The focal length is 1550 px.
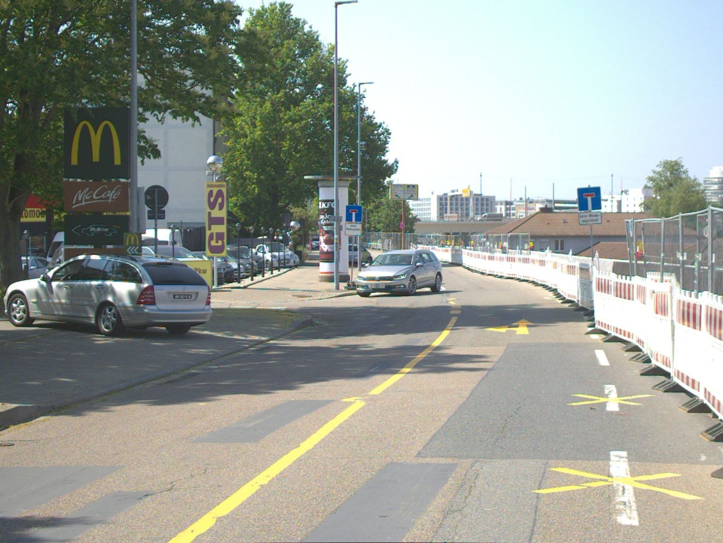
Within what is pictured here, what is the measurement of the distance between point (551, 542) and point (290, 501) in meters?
2.02

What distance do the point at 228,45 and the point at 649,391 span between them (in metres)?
22.0

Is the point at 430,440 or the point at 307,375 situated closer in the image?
the point at 430,440

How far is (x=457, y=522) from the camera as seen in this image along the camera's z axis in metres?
8.84

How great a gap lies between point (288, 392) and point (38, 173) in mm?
19256

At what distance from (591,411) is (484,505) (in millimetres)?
5575

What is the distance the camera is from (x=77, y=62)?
114ft

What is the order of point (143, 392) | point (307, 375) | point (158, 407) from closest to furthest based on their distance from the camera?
point (158, 407) < point (143, 392) < point (307, 375)

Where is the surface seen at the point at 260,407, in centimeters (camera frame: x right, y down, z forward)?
(-101, 133, 1535)

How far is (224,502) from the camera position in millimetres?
9542

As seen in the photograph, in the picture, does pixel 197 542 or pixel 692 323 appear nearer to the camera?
pixel 197 542

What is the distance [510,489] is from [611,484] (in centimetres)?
71

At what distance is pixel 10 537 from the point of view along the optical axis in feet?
27.8

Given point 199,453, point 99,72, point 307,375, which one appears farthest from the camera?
point 99,72

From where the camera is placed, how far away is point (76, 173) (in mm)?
35022

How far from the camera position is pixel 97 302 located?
2732 centimetres

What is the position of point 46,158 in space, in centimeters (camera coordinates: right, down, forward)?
(-707, -252, 3476)

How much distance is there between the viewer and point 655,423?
13637 millimetres

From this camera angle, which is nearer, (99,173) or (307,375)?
(307,375)

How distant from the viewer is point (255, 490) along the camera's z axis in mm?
9958

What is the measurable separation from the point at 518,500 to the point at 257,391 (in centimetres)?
818

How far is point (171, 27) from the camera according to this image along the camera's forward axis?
37.9 m

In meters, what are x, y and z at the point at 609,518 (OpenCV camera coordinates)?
(1.41, 1.39, 8.77)
